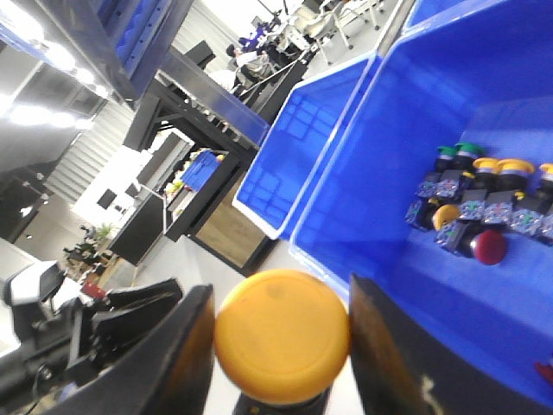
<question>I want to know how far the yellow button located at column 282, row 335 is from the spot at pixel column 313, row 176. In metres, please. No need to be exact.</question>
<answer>0.54 meters.</answer>
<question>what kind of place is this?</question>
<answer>Large indoor hall or workspace</answer>
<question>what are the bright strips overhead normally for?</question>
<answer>Lighting the room</answer>
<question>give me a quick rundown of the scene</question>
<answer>The gripper fingers are around a round orange cap, next to a blue bin holding small parts with green, yellow, black and red caps. The view is tilted, with bright ceiling lights and dark equipment in the background.</answer>
